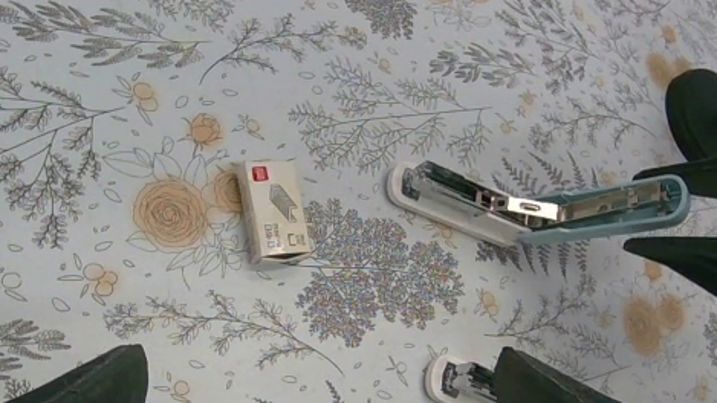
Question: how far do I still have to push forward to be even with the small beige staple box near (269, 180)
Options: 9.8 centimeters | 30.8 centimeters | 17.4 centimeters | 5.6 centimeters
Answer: 17.4 centimeters

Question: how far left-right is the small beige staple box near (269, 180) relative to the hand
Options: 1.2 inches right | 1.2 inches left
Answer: 1.2 inches left

